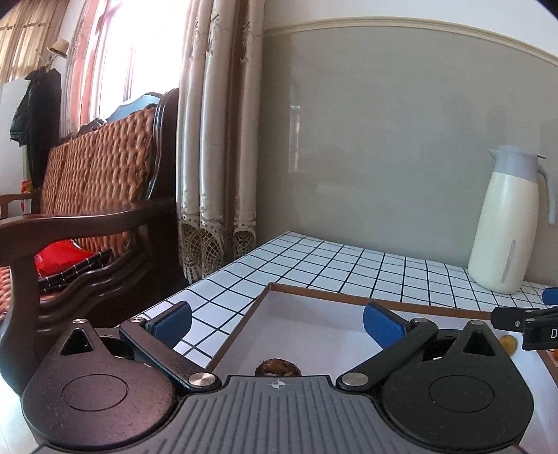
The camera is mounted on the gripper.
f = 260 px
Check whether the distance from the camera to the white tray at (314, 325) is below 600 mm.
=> Yes
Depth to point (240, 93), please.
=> ~552 mm
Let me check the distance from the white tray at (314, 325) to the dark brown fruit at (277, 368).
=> ~102 mm
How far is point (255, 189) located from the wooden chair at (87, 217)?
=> ~406 mm
